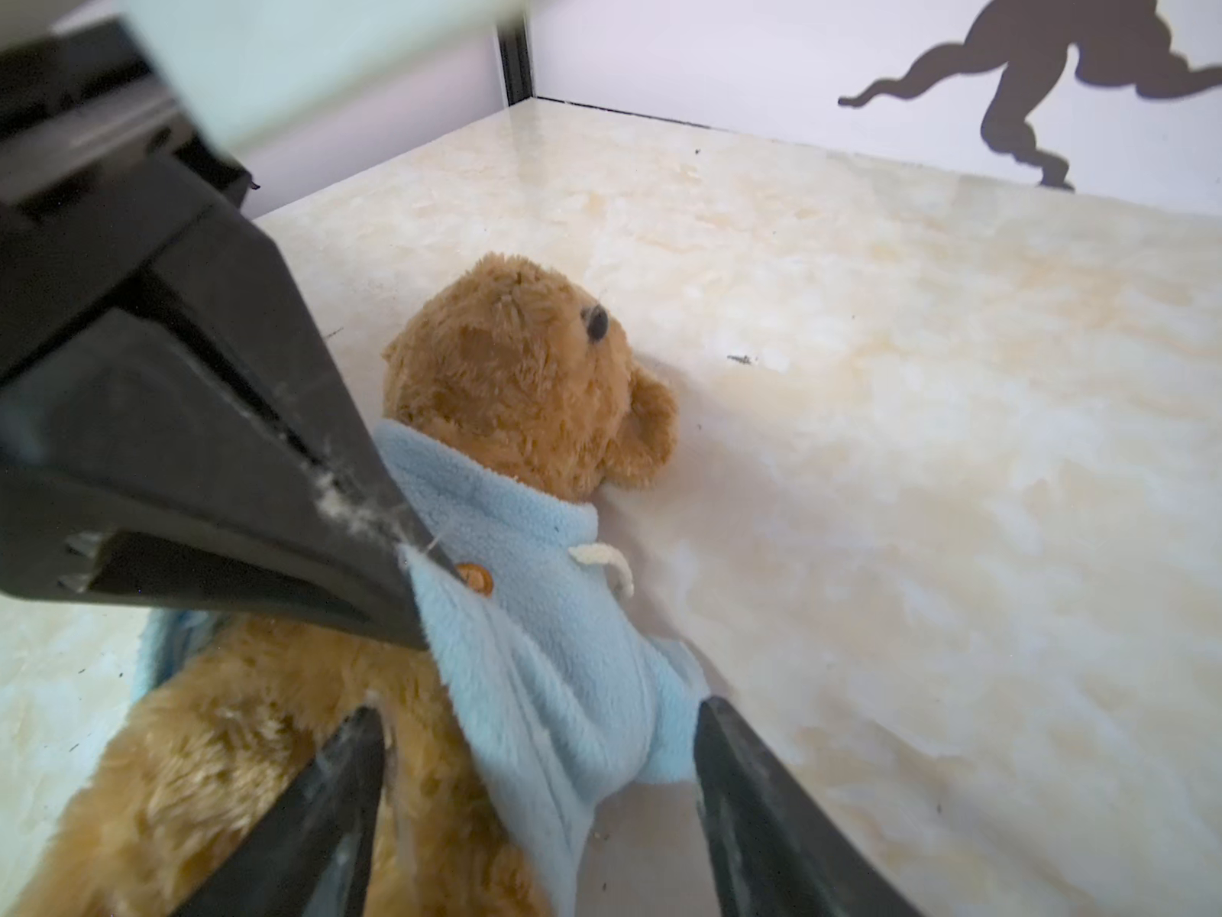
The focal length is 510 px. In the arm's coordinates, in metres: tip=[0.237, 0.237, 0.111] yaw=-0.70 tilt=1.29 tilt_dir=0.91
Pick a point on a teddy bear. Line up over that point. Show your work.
Teddy bear: pixel (544, 708)
Going straight down, the gripper lands at: (544, 766)
Error right in the image ≈ 0.000 m
Error up in the image ≈ 0.011 m
Image right, in the arm's axes = (cos(yaw), sin(yaw)) = (cos(-0.70), sin(-0.70)) = (0.765, -0.644)
Image up, in the arm's axes = (-sin(yaw), cos(yaw)) = (0.644, 0.765)
Move = error right * image right + error up * image up = 0.000 * (0.765, -0.644) + 0.011 * (0.644, 0.765) = (0.007, 0.008) m
New position = tip + move = (0.237, 0.237) + (0.007, 0.008) = (0.244, 0.245) m
Length of the move = sqrt(0.007^2 + 0.008^2) = 0.011 m
Already lined up (within 0.02 m)? 0.011 < 0.02, so yes
